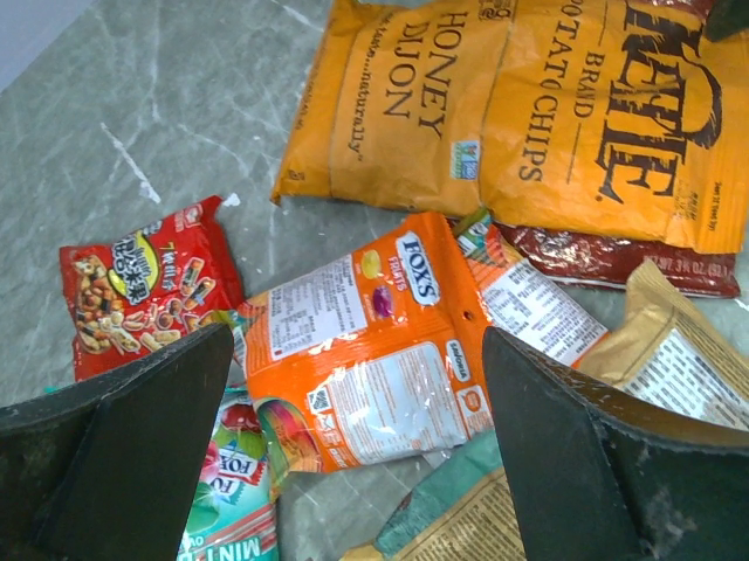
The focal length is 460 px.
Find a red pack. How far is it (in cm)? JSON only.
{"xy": [142, 291], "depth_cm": 31.6}
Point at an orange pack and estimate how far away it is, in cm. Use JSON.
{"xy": [363, 357], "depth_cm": 24.6}
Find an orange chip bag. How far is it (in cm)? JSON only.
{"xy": [578, 116], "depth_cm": 26.4}
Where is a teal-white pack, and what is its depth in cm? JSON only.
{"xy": [232, 513], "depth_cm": 26.3}
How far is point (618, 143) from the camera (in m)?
0.255
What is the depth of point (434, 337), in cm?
24.2
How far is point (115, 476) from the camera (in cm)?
8.5
